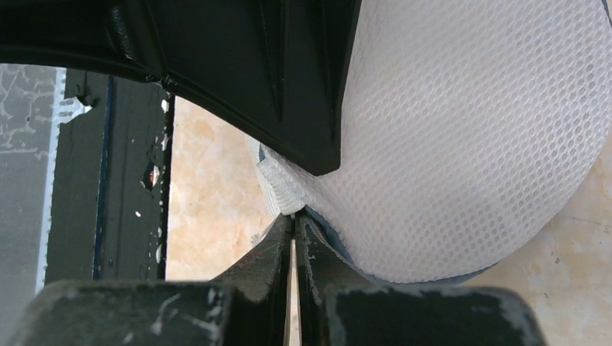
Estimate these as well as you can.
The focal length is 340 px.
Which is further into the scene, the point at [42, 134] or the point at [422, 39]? The point at [42, 134].
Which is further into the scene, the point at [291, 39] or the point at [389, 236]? The point at [389, 236].
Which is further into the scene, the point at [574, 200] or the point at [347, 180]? The point at [574, 200].
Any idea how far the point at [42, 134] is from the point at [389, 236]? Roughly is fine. 34 centimetres.
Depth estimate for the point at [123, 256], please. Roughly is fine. 28 centimetres.
